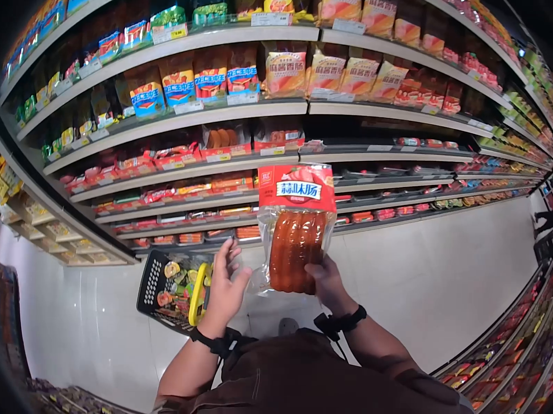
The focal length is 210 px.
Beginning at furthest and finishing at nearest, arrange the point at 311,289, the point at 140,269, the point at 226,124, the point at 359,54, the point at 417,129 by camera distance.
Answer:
the point at 140,269 → the point at 417,129 → the point at 226,124 → the point at 359,54 → the point at 311,289

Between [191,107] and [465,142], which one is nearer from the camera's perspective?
[191,107]

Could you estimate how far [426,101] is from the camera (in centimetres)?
62.3

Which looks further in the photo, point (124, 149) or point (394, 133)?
point (394, 133)

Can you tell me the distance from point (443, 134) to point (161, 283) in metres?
1.801

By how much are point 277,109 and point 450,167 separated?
119.4 cm

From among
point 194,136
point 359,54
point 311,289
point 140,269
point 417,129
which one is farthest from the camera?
point 140,269

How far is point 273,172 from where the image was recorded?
0.402m

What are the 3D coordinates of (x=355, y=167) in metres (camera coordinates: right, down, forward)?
(0.390, -0.197, 0.994)

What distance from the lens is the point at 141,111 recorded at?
0.520 m

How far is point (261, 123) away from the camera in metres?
0.761

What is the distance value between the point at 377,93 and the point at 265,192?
1.707 feet

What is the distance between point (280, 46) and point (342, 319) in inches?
26.04

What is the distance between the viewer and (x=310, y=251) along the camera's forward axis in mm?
401

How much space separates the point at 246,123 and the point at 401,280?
5.099 ft

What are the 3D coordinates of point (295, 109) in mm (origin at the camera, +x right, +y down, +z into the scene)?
(55, -295, 598)

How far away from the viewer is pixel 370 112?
750mm

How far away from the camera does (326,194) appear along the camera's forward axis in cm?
40.4

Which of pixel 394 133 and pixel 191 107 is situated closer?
pixel 191 107

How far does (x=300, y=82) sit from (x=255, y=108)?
0.153 metres

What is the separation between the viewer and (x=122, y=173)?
671 mm

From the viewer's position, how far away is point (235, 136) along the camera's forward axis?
0.710 m

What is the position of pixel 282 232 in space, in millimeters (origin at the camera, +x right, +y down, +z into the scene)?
(12, 51, 415)
